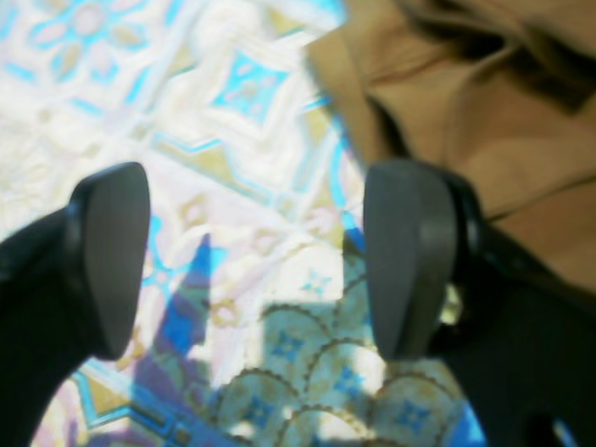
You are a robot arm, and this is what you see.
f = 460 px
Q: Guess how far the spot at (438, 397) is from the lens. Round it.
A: 18cm
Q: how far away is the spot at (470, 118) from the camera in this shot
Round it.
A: 19cm
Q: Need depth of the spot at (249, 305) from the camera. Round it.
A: 19cm
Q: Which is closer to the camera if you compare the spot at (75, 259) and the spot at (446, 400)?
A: The spot at (75, 259)
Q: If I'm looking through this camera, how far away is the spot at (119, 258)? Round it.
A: 9cm
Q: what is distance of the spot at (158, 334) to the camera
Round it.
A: 19cm
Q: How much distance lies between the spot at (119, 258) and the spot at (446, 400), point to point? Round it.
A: 15cm
